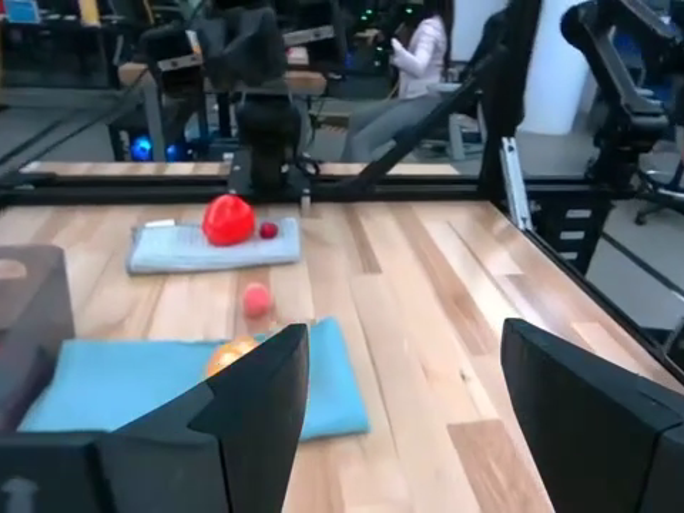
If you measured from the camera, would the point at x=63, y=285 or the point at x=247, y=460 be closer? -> point at x=247, y=460
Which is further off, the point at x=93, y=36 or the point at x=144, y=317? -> point at x=93, y=36
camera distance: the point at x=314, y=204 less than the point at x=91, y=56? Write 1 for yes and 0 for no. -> 1
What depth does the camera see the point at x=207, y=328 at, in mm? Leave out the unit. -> 446
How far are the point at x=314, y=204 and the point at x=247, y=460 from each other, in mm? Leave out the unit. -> 661
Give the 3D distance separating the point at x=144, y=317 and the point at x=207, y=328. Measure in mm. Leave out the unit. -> 66
